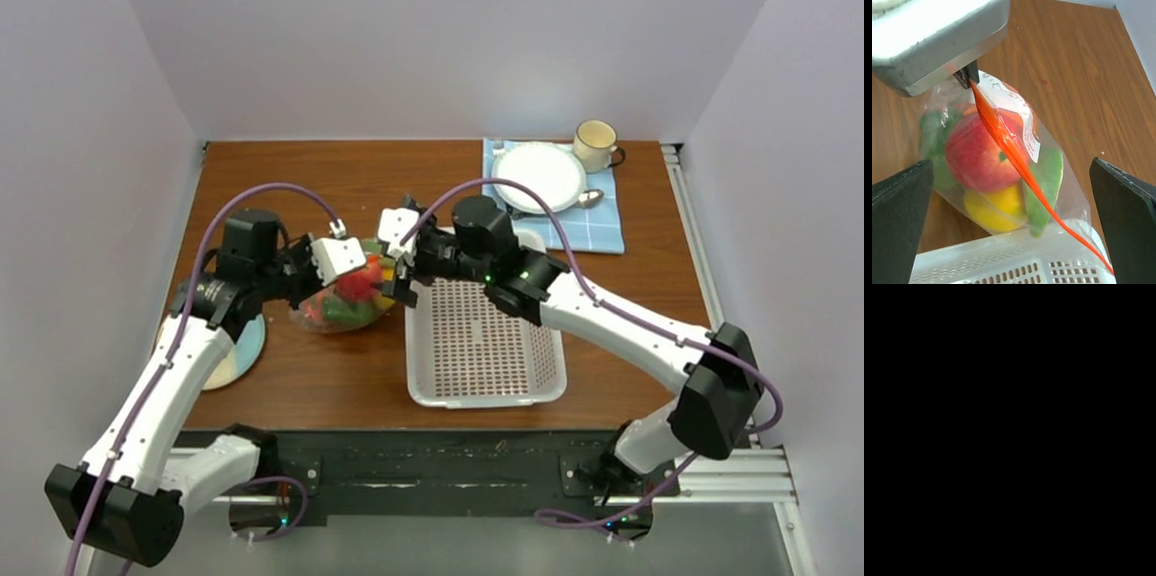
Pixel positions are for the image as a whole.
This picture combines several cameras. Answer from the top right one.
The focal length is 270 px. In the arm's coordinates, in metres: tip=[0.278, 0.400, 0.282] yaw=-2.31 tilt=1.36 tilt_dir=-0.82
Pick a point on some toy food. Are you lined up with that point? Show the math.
Toy food: pixel (988, 170)
Spot straight below the gripper: (944, 228)
Offset right in the picture ≈ 0.010 m
Offset up in the picture ≈ 0.026 m
Picture right, in the arm's axes = (cos(yaw), sin(yaw)) = (cos(-2.31), sin(-2.31)) = (-0.674, -0.739)
Picture up, in the arm's axes = (-sin(yaw), cos(yaw)) = (0.739, -0.674)
Move = offset right × picture right + offset up × picture up = 0.010 × (-0.674, -0.739) + 0.026 × (0.739, -0.674) = (0.012, -0.025) m
Goal = tip + move = (0.278, 0.400) + (0.012, -0.025) = (0.290, 0.375) m
Length of the move = √(0.012² + (-0.025)²) = 0.028 m
Lined up (within 0.02 m)? 0.028 ≥ 0.02, so no
